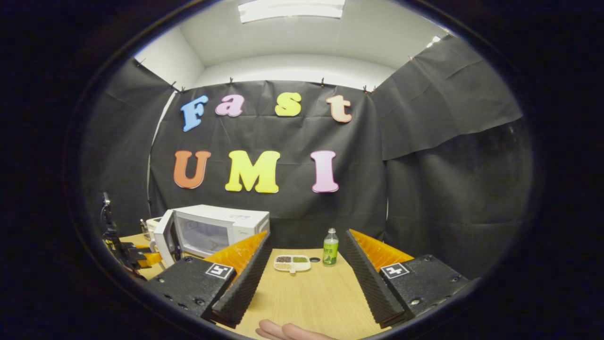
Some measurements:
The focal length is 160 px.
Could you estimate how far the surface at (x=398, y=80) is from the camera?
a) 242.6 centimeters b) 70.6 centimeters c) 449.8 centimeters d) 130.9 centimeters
b)
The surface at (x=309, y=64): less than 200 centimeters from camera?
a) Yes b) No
a)
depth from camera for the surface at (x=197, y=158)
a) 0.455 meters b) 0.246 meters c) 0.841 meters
c)
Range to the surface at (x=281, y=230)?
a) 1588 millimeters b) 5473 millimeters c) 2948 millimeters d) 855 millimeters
d)
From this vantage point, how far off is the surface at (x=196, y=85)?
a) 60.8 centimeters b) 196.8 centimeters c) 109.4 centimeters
c)
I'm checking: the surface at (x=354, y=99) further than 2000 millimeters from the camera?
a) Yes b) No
b)
